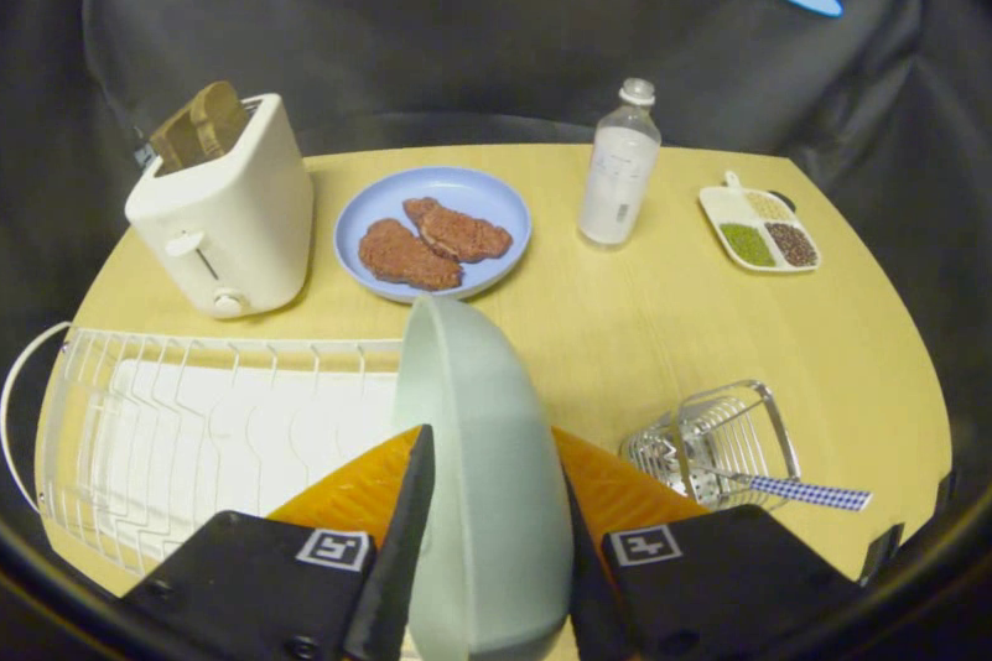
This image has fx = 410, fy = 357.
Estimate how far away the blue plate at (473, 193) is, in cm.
43.1
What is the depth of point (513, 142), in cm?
70.8
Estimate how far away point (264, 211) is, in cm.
30.0
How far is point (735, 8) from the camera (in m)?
0.430
